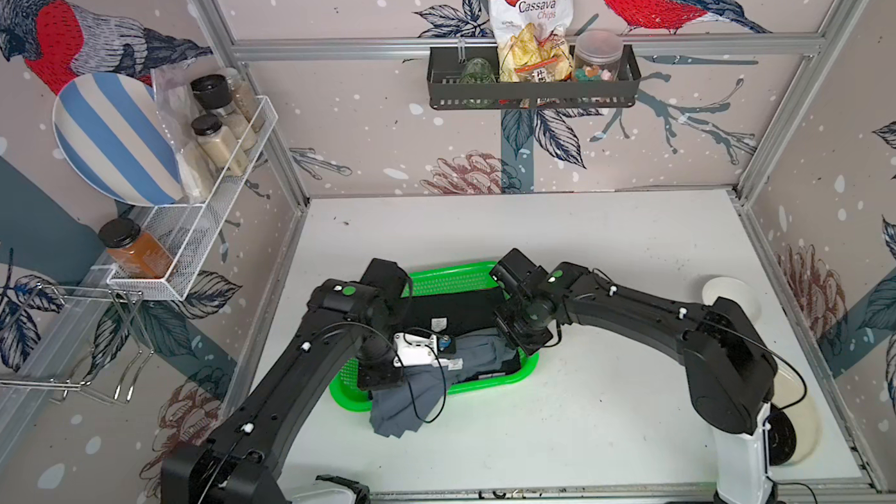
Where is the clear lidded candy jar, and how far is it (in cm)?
(597, 52), 83.3 cm
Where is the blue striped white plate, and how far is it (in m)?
(113, 132), 0.678 m
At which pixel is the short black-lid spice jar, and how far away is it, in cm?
(215, 139), 76.7 cm
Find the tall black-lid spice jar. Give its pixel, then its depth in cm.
(213, 91), 79.3 cm
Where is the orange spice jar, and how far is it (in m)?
(133, 251), 0.618 m
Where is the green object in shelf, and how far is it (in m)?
(476, 74), 0.955 m
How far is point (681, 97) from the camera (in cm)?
110.1
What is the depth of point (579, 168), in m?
1.24
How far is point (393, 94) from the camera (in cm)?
106.7
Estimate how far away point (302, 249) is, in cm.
114.3
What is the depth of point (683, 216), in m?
1.20
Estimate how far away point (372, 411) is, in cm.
74.2
